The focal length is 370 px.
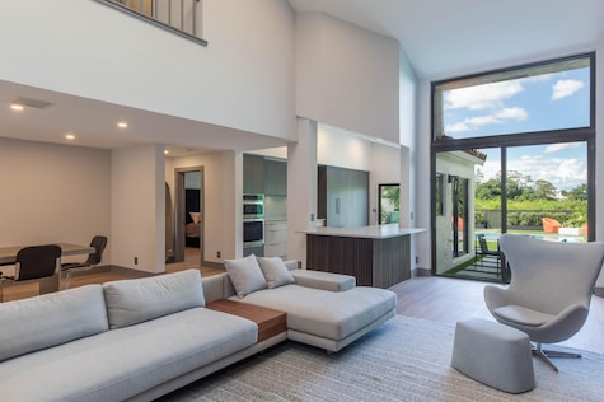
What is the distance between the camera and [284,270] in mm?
4156

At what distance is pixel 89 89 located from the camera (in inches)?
132

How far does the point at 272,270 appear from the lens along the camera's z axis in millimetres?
4059

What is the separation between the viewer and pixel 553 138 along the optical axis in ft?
18.7

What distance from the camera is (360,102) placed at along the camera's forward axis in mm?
5804

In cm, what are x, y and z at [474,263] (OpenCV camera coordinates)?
(312, 114, 658)

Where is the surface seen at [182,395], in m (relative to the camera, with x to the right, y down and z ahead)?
(-0.84, 1.36, 2.56)

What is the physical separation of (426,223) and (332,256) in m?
2.27

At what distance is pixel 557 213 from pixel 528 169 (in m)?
0.80

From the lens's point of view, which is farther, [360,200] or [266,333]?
[360,200]

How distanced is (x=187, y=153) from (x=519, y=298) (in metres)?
6.60

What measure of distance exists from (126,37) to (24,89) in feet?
3.40

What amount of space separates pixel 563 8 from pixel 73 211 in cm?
829

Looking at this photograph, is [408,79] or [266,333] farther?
[408,79]

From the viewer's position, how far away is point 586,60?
551cm

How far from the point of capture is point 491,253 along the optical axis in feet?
20.8

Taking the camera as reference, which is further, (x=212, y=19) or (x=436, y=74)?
(x=436, y=74)

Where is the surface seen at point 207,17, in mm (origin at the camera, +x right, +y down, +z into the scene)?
(-1128, -2201, 4429)

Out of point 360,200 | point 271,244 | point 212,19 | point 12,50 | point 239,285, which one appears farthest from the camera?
point 360,200

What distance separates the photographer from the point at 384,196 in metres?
10.5

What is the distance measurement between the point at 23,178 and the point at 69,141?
36.8 inches

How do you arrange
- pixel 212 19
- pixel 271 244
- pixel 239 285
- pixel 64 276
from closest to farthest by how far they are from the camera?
pixel 239 285
pixel 212 19
pixel 64 276
pixel 271 244

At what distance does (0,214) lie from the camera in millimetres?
5895
